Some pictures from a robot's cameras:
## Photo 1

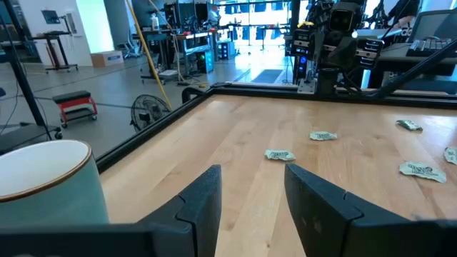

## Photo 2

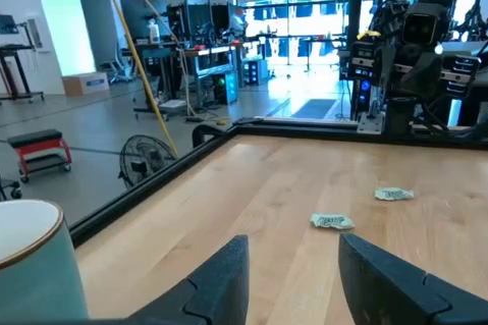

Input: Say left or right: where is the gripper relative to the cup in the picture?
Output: right
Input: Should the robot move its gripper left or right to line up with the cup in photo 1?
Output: left
